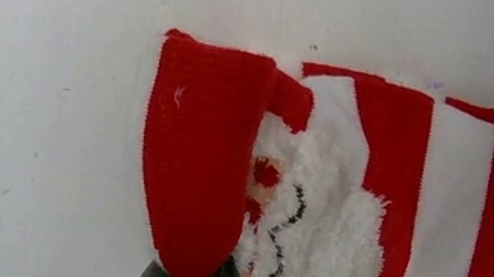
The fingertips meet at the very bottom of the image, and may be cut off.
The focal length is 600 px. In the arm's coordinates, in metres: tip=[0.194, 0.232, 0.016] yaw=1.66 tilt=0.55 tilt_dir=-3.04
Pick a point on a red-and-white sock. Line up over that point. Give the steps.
Red-and-white sock: pixel (419, 236)
Going straight down, the gripper lands at: (196, 257)
Error right in the picture ≈ 0.054 m
Error up in the picture ≈ 0.009 m
Picture right, in the arm's axes = (cos(yaw), sin(yaw)) = (cos(1.66), sin(1.66)) = (-0.089, 0.996)
Picture up, in the arm's axes = (-sin(yaw), cos(yaw)) = (-0.996, -0.089)
Move = error right × picture right + error up × picture up = 0.054 × (-0.089, 0.996) + 0.009 × (-0.996, -0.089) = (-0.014, 0.053) m
Target = tip + move = (0.194, 0.232) + (-0.014, 0.053) = (0.180, 0.285) m
Length of the move = √((-0.014)² + 0.053²) = 0.055 m
Lined up to begin with (within 0.02 m)? 0.055 ≥ 0.02, so no
